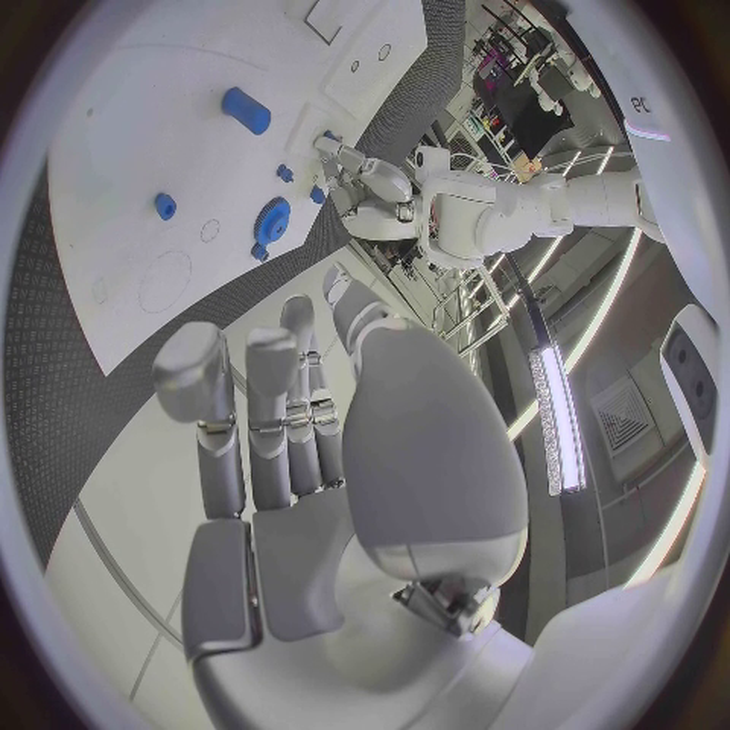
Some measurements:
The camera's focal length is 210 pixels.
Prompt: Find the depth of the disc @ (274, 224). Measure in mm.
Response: about 241 mm

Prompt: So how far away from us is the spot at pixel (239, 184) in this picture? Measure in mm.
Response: about 162 mm

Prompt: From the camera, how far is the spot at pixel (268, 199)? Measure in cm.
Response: about 22.0 cm

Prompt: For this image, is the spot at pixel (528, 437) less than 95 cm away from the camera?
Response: no

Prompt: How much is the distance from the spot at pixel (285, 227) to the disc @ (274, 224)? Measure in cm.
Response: about 2.8 cm

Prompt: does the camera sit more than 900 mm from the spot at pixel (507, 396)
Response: yes

